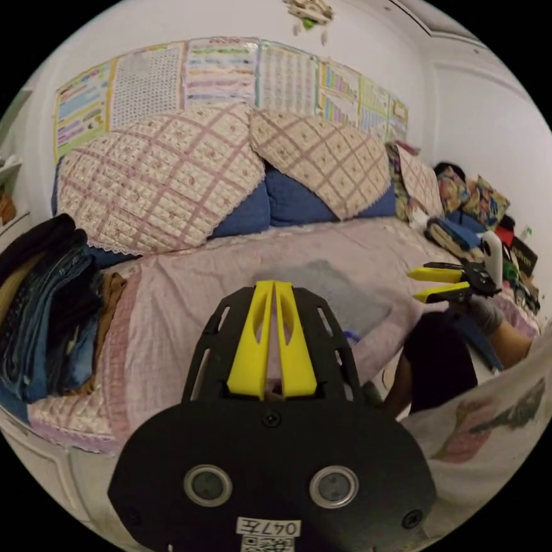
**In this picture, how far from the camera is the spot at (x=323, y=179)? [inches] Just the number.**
37.4

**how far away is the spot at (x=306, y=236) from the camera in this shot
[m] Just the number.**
0.933

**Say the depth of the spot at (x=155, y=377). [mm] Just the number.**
321

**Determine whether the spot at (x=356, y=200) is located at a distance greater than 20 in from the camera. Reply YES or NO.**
YES

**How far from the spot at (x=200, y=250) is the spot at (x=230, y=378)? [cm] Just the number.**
80.3

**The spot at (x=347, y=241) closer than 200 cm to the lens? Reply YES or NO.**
YES

